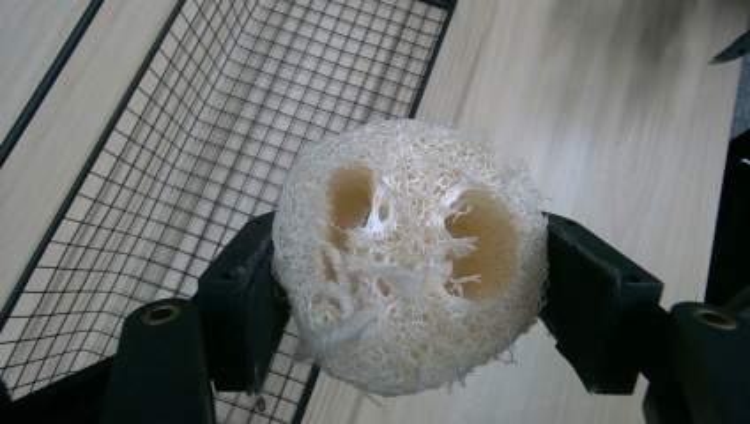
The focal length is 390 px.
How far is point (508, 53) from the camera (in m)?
0.304
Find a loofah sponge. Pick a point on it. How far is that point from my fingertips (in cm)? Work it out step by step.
Where the fingertips would meet: at (407, 237), depth ≈ 11.4 cm
Loofah sponge: at (409, 225), depth ≈ 8.1 cm
Forward = object depth - fingertip depth = 8.1 - 11.4 = -3.3 cm
Right of the fingertips ≈ -0.2 cm
Down from the fingertips ≈ -0.5 cm
Distance = √(forward² + right² + down²) = √((-3.3)² + (-0.2)² + (-0.5)²) = 3.3 cm
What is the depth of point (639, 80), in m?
0.305
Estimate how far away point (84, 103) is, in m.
0.279
